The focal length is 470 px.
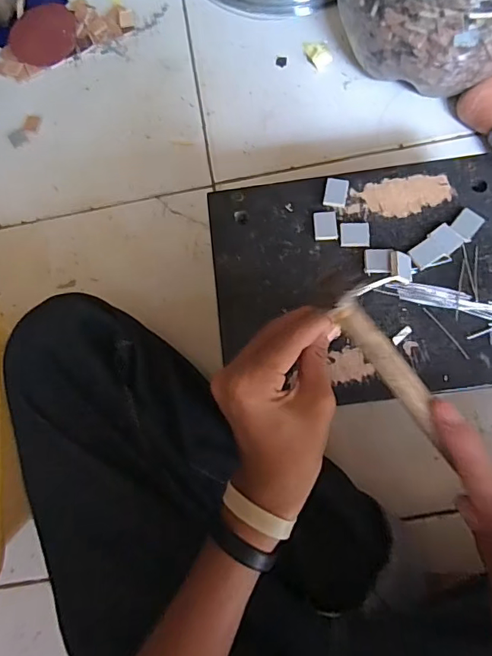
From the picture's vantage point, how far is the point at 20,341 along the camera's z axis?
0.44 meters

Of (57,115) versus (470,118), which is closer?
(470,118)

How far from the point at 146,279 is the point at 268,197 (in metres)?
0.21

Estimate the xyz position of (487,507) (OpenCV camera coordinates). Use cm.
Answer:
(11.4, 8.2, 24.1)

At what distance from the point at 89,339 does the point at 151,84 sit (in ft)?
1.26

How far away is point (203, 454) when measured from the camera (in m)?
0.44

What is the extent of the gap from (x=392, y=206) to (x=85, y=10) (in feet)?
1.75

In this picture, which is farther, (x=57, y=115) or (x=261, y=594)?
(x=57, y=115)

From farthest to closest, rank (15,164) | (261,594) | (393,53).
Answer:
1. (15,164)
2. (393,53)
3. (261,594)

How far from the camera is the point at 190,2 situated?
61.6 centimetres

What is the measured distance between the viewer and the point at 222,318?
416 millimetres

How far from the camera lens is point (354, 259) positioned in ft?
1.34

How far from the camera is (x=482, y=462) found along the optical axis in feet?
0.80

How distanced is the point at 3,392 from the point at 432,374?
0.37 m

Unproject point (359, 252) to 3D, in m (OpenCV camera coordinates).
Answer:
(0.099, -0.068, 0.409)

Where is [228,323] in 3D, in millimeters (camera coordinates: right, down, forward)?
(-15, -7, 416)

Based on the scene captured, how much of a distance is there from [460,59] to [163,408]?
1.532 ft

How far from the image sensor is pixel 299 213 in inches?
16.48

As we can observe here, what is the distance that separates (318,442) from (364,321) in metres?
0.11

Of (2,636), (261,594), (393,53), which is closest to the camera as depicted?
(261,594)

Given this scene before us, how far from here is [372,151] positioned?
0.56m

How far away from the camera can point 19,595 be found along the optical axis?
538 millimetres

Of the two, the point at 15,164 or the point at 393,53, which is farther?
the point at 15,164
